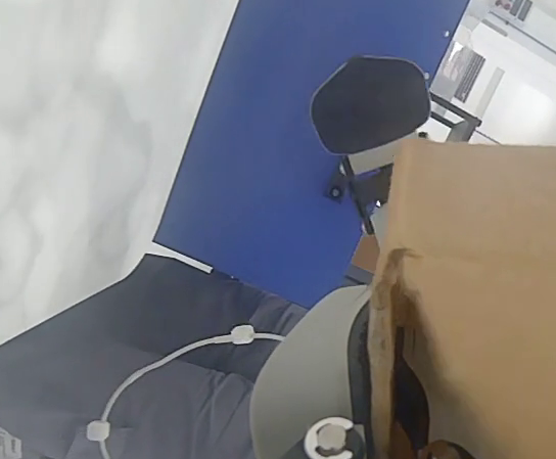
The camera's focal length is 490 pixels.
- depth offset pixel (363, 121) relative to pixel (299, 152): -33.6 cm
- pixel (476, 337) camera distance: 9.8 cm
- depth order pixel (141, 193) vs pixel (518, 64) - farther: Pixel (518, 64)
